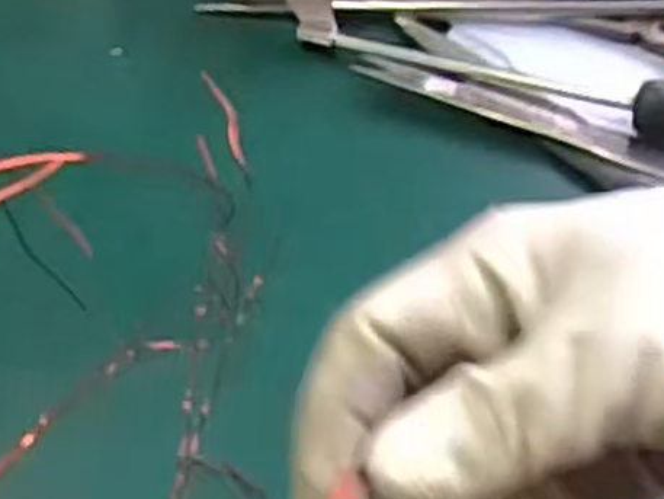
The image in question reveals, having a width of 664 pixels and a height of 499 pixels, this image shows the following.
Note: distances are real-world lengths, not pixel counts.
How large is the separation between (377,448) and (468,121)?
0.255 meters

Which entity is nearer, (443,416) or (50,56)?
(443,416)

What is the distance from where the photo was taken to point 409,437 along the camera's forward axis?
22.0cm

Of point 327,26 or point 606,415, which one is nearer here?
point 606,415

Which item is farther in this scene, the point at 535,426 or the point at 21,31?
the point at 21,31

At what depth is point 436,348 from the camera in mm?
232

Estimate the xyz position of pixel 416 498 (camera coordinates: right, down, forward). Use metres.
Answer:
(0.016, 0.047, 0.215)

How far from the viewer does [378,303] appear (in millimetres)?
235

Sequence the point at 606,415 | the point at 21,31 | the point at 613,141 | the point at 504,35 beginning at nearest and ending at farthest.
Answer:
the point at 606,415, the point at 613,141, the point at 504,35, the point at 21,31

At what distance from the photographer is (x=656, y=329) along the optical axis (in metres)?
0.210

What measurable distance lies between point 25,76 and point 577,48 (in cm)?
24.2

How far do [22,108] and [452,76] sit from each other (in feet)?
0.610

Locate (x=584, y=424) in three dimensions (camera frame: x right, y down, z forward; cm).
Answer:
(4.8, 3.3, 21.4)

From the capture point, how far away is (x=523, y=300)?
0.764ft

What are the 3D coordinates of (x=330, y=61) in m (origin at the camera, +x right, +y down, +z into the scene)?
(0.000, -0.080, 0.492)

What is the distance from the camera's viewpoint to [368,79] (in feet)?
1.566

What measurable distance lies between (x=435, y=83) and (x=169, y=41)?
130 millimetres

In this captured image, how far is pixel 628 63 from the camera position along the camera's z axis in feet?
1.541

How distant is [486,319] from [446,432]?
0.027 meters

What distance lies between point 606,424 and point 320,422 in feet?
0.179

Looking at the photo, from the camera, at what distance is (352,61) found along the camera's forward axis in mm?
488

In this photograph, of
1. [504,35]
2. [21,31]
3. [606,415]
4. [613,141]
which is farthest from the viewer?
[21,31]

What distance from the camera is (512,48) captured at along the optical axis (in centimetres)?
48.9
